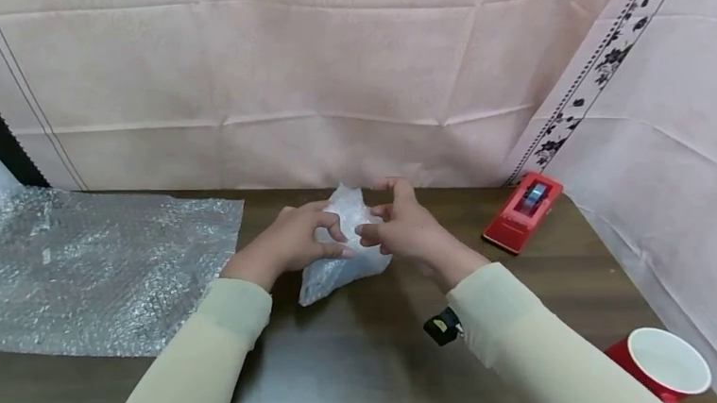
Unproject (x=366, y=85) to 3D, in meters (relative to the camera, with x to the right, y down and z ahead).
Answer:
(0.011, -0.184, 0.648)

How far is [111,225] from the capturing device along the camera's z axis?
2.178ft

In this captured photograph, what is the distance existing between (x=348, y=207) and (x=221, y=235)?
212 millimetres

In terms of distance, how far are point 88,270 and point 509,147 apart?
708mm

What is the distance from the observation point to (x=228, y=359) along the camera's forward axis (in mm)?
423

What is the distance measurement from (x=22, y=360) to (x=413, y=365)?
49.7 centimetres

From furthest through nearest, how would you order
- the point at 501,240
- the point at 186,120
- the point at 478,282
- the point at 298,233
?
the point at 501,240
the point at 186,120
the point at 298,233
the point at 478,282

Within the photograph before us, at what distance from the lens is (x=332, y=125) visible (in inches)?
28.24

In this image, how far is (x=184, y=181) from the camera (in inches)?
28.94

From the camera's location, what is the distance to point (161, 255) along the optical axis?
63.9 cm

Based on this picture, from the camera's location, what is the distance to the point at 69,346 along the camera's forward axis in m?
0.525

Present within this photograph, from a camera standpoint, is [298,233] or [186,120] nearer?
[298,233]

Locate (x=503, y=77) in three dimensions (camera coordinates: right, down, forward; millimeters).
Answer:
(213, -207, 716)

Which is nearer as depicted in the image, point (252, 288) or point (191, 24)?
point (252, 288)

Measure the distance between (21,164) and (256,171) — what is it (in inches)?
14.91

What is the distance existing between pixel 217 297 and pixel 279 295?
192 mm

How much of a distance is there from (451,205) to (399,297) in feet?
0.887

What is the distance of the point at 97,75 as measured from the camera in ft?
1.779

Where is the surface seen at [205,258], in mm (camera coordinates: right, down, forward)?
(-229, 96, 648)

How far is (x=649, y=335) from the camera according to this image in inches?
23.07

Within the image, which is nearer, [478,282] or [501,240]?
[478,282]

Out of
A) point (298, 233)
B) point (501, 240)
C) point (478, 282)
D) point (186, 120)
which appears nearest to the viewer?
point (478, 282)

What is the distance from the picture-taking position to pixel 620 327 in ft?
2.382
